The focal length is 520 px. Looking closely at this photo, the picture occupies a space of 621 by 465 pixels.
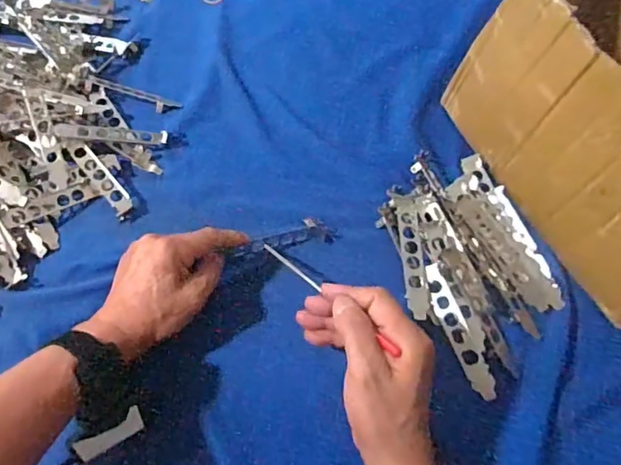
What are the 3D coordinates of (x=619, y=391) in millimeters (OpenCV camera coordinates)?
(257, 132, 517)

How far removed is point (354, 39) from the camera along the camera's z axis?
2.236ft

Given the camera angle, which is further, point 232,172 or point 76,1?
point 76,1

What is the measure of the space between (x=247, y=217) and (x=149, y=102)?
0.624ft

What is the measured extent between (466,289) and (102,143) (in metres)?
0.386

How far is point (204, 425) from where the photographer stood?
43.9 centimetres

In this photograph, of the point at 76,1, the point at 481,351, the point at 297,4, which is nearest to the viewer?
the point at 481,351

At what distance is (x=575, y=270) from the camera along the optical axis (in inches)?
21.35

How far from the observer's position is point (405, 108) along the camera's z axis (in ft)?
2.056

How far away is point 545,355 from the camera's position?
51.6 cm

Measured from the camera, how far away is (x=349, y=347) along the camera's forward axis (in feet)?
1.268

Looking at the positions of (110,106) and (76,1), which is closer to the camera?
(110,106)

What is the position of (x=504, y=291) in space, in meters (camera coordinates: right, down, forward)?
(0.174, 0.052, 0.533)

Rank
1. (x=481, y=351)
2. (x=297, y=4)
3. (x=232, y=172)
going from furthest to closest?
(x=297, y=4)
(x=232, y=172)
(x=481, y=351)

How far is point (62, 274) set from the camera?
0.469 metres

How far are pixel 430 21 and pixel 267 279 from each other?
0.419m

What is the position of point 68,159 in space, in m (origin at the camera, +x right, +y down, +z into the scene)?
(-0.253, -0.076, 0.508)

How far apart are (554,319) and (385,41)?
37.5 cm

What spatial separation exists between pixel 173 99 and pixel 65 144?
13.7 cm

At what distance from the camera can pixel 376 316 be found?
1.320 feet

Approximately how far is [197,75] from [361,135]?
0.208 metres

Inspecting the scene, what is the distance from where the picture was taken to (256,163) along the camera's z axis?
55.8cm
